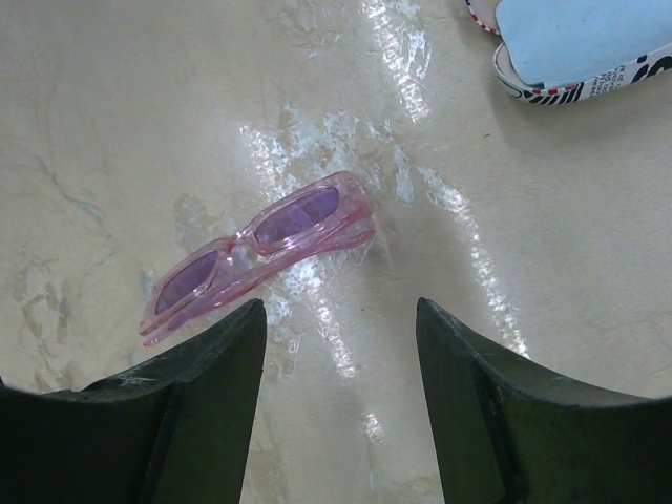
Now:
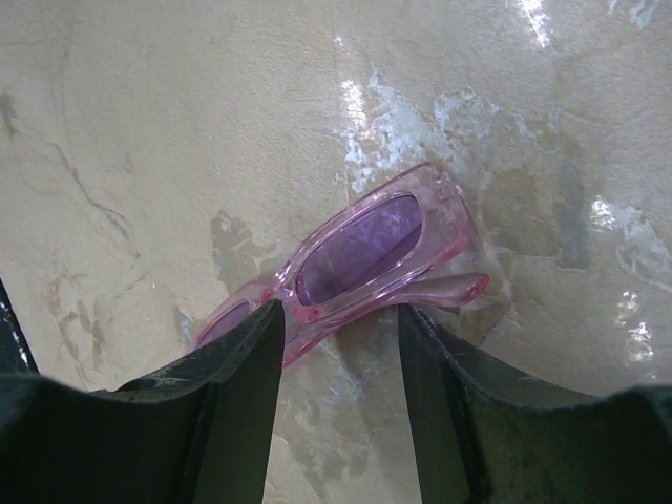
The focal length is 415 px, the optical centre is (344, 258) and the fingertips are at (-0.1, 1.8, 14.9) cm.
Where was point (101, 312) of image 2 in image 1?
[70, 289]
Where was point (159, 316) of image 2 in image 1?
[126, 283]
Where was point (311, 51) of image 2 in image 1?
[247, 89]
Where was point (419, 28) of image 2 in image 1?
[312, 77]
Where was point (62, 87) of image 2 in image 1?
[47, 112]
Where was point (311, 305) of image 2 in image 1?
[267, 245]
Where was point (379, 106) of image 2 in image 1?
[291, 120]
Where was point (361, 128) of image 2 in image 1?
[281, 134]
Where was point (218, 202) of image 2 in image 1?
[181, 188]
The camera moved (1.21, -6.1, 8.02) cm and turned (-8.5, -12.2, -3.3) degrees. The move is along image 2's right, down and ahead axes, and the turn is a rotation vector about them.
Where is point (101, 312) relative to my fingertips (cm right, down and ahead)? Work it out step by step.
Match in image 1: (70, 289)
Lens distortion: small
Corrected for the turn = (70, 289) rotated by (8.5, 12.2, 3.3) degrees = (183, 215)
Disparity in y = 215 − 312 = -97 px
Pixels from centre = 215 − 258 = -43 px
Depth = (focal length × move down − pixels from centre × move ahead) / disparity = (415 × (-6.1) − (-43) × 8.02) / (-97) = (-2531.5 − (-344.86)) / (-97) = -2186.64 / (-97) = 22.5 cm
Right of the camera ≈ -13.4 cm
Down from the camera ≈ 3.0 cm
Offset = (right, down, depth) − fingertips = (-13.4, 3.0, 22.5) − (-0.1, 1.8, 14.9) = (-13.3, 1.2, 7.6) cm
Between the fingers? no
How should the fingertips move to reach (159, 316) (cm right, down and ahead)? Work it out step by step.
Match in image 1: (126, 283)
Lens distortion: small
Corrected for the turn = (126, 283) rotated by (8.5, 12.2, 3.3) degrees = (229, 212)
Disparity in y = 212 − 316 = -104 px
Pixels from centre = 212 − 258 = -46 px
Depth = (focal length × move down − pixels from centre × move ahead) / disparity = (415 × (-6.1) − (-46) × 8.02) / (-104) = (-2531.5 − (-368.92)) / (-104) = -2162.58 / (-104) = 20.8 cm
Right of the camera = (x − centre x) × depth / focal length = (159 − 344) × 20.8 / 415 = -9.3 cm
Down from the camera = (y − centre y) × depth / focal length = (316 − 258) × 20.8 / 415 = 2.9 cm
Offset = (right, down, depth) − fingertips = (-9.3, 2.9, 20.8) − (-0.1, 1.8, 14.9) = (-9.2, 1.1, 5.9) cm
Between the fingers? no
